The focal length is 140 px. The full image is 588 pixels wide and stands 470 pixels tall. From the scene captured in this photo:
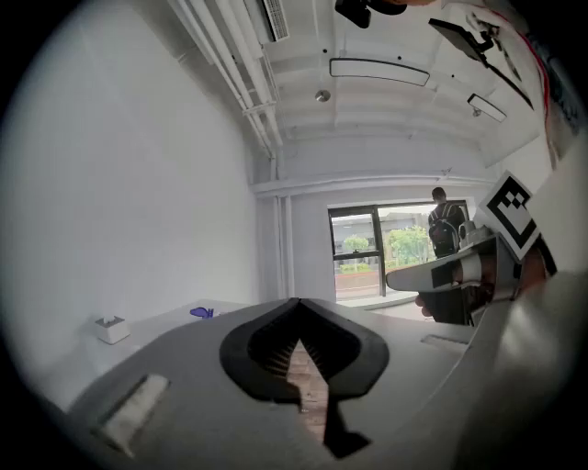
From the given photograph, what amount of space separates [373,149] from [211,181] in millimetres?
2542

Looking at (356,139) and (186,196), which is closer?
(186,196)

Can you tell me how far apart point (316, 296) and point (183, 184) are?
2.156 m

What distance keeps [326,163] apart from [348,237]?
4.270 ft

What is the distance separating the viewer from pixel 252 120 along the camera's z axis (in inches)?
54.69

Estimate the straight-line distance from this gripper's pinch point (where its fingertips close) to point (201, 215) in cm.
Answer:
118.7

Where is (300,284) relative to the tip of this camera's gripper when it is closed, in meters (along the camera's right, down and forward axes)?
(0.072, 0.750, 1.977)

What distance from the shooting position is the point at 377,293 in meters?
2.155

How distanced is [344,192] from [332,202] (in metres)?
0.287

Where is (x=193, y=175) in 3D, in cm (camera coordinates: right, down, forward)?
(-80.6, -45.1, 90.3)

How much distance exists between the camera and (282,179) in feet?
6.167

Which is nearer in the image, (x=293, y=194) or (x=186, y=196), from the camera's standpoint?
(x=186, y=196)

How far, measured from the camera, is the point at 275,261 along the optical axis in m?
2.210

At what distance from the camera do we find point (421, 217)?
2.174m

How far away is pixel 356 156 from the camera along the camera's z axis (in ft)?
6.788

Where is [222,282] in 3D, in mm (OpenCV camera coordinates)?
(-678, 462, 1163)

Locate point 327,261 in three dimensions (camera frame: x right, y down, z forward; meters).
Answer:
(0.492, 0.440, 2.091)

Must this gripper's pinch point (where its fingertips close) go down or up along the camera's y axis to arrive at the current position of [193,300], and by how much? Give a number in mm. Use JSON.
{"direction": "down", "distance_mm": 434}

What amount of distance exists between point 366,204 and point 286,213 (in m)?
1.386

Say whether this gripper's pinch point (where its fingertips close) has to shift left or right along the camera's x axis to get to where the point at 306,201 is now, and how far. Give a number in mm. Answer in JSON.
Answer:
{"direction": "right", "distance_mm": 165}

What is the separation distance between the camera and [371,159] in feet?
6.656

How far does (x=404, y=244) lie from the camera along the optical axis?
2179 mm

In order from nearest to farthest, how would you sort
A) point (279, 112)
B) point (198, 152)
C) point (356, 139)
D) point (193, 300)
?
point (193, 300)
point (198, 152)
point (279, 112)
point (356, 139)

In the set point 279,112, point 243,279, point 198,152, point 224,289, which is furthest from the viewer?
point 279,112

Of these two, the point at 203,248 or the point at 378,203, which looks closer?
the point at 203,248

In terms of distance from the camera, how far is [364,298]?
2.153m

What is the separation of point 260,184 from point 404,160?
8.344 ft
